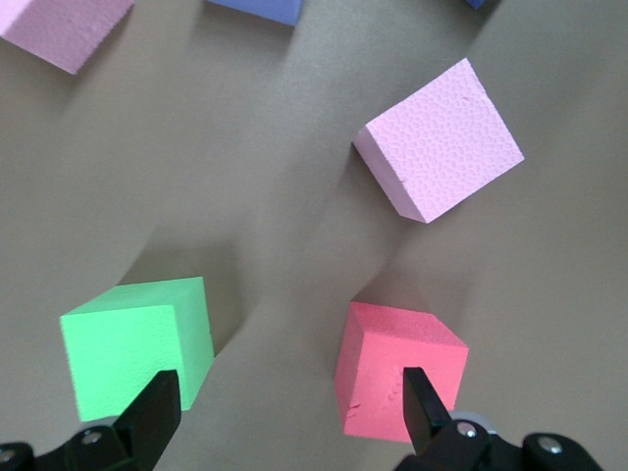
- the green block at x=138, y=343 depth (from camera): 0.20m
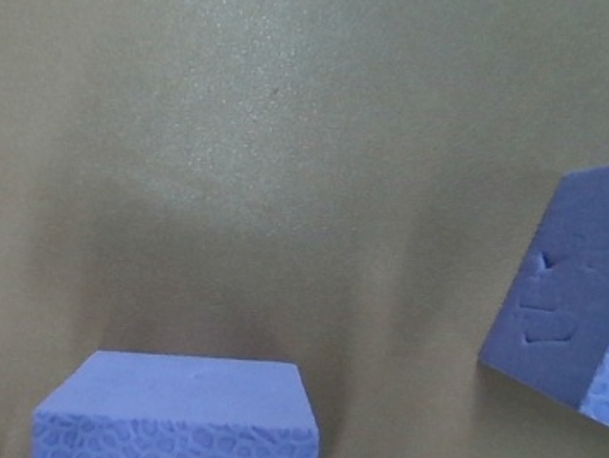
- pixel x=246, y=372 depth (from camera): 0.18m
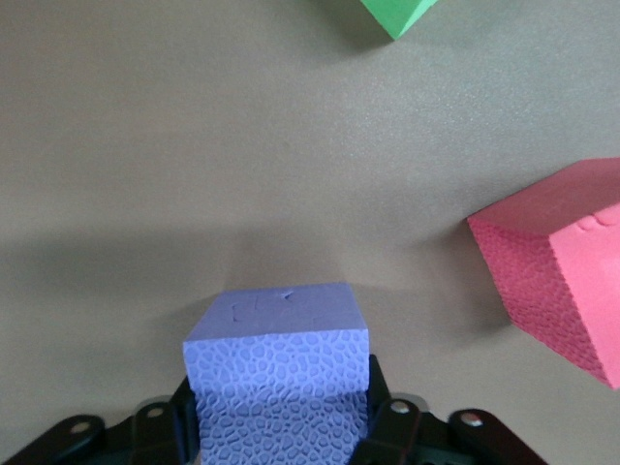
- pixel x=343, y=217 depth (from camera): 0.17m
